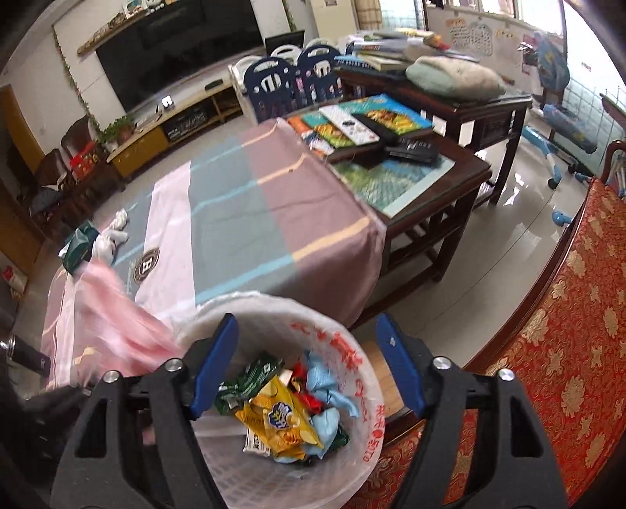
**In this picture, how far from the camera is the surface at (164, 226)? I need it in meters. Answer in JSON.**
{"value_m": 0.447}

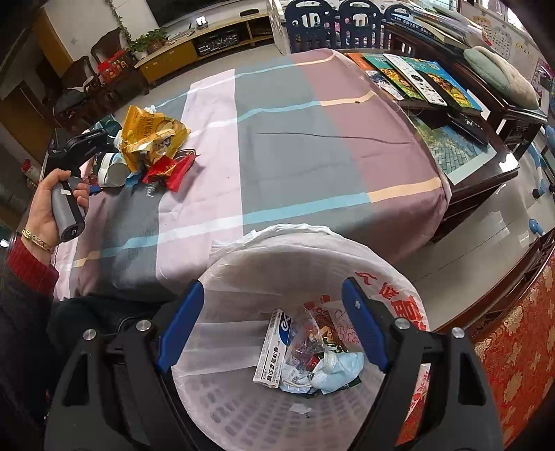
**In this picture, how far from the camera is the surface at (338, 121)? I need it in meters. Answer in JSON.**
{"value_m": 0.304}

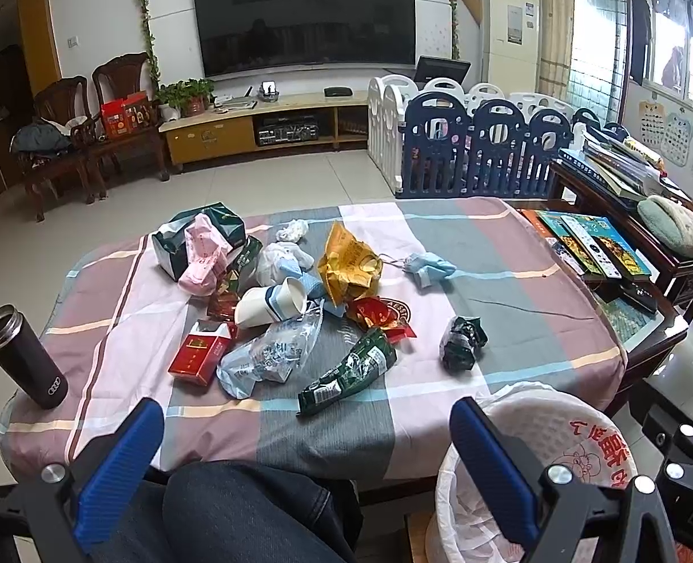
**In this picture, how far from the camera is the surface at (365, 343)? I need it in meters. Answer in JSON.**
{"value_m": 0.418}

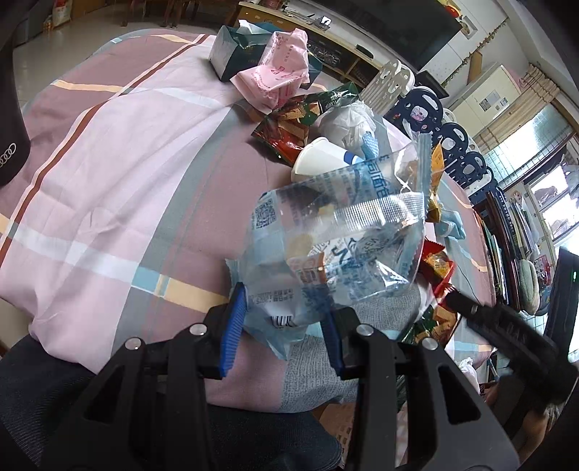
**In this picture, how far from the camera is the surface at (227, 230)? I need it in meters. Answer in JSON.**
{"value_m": 0.163}

